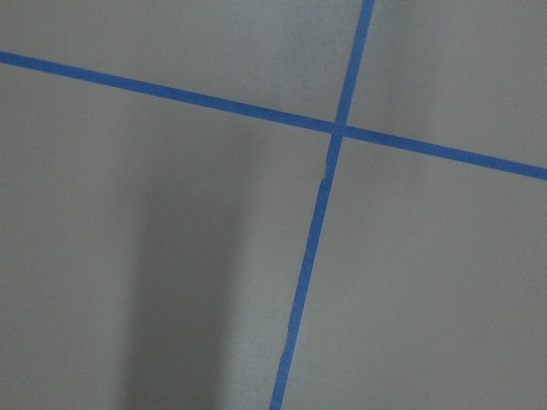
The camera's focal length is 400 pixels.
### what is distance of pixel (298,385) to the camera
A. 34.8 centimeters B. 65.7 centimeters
A.

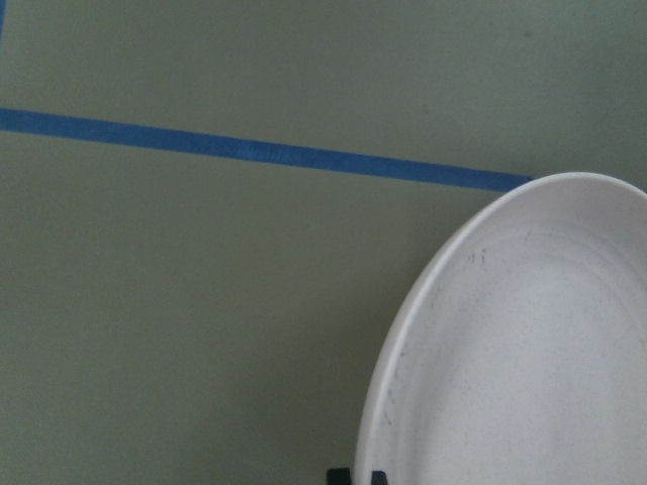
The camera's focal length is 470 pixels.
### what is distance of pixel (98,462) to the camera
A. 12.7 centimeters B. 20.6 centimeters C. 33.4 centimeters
B.

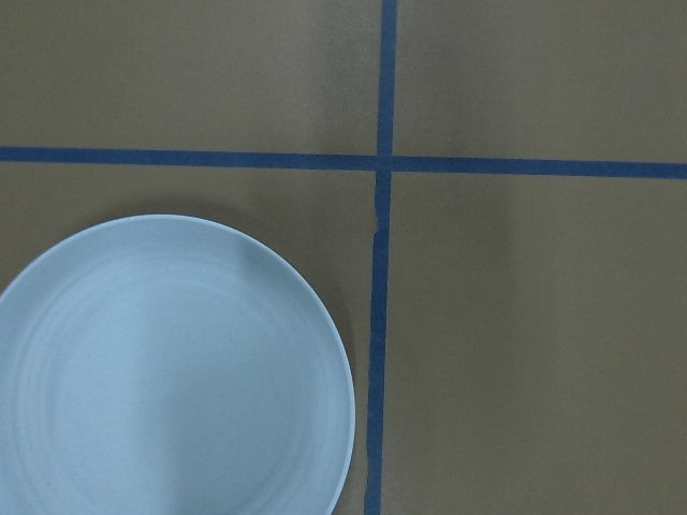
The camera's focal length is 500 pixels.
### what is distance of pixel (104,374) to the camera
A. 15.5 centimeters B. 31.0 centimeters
B.

